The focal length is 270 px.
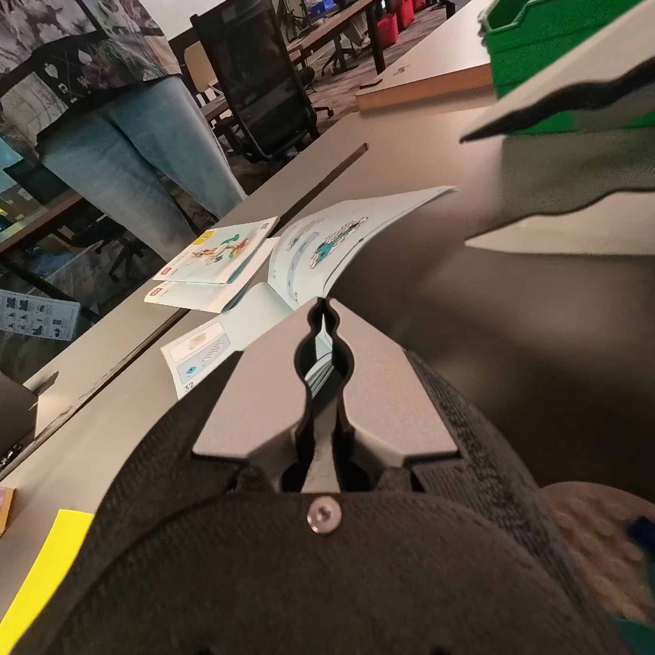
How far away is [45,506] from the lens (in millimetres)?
226

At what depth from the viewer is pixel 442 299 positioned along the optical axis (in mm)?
195

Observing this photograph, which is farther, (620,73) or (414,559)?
(620,73)

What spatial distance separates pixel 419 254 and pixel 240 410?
0.204 metres

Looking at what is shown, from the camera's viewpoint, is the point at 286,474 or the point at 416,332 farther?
the point at 416,332

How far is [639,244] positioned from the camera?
97 mm

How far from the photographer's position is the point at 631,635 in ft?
0.279

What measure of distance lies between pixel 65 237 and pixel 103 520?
304.0 centimetres

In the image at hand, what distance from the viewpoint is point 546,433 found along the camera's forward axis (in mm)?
127

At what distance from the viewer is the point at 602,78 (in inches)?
3.77

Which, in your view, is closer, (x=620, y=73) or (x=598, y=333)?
(x=620, y=73)

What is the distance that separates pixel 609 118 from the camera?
0.129 meters

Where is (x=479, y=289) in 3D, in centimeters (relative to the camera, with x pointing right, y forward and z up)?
(10.4, 18.8, 2.6)

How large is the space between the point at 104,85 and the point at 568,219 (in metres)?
0.880

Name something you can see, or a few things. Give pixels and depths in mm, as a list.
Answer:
- open instruction booklet (248, 329): 249 mm
- green bin (531, 46): 210 mm
- grey table (390, 159): 358 mm

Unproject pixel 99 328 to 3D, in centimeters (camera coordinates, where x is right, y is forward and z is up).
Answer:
(-33.5, 40.3, -0.2)

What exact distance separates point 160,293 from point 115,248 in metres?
3.784

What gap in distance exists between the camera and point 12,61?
508mm
